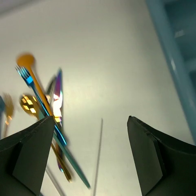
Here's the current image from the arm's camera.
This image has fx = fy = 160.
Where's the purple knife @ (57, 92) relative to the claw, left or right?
Hmm, left.
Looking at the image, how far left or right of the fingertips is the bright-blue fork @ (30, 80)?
13.5 centimetres left, approximately.
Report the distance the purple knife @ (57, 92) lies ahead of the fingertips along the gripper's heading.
About 15.3 centimetres along the axis.
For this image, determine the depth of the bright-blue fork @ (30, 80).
The camera is 35.9 centimetres from the bright-blue fork @ (30, 80).
